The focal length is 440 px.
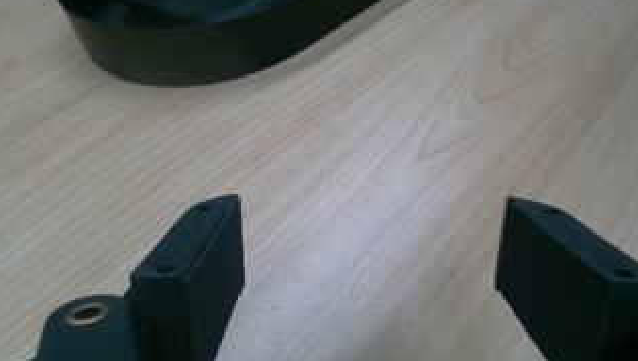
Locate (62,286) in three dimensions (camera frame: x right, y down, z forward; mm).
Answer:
(-88, 36, 151)

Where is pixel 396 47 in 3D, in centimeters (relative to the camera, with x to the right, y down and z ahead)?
(4.1, -6.9, 23.5)

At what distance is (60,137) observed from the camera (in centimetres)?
20.5

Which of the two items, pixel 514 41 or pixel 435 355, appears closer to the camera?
pixel 435 355

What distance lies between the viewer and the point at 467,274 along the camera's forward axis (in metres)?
0.14

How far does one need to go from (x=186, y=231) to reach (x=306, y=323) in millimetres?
67

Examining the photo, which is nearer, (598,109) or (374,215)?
(374,215)

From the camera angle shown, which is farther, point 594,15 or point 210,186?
point 594,15

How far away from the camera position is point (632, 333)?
65 mm

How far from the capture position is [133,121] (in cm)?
20.9

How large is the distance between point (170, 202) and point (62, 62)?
13.5cm

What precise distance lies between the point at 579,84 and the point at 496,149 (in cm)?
6.3

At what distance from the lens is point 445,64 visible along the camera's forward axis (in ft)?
0.73

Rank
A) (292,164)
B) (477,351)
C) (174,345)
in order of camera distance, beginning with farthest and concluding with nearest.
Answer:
(292,164), (477,351), (174,345)

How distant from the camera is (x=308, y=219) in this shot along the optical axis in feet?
0.54

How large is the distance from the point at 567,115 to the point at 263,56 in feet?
0.47

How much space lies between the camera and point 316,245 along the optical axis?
15.5 cm

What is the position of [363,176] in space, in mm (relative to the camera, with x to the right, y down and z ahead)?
(18, -1, 175)

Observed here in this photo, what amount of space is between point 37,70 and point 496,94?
238 millimetres

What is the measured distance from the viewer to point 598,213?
15.5cm

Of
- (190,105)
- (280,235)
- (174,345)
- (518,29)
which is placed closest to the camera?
(174,345)

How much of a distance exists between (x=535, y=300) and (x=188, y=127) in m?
0.16

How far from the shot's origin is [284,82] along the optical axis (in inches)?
8.71
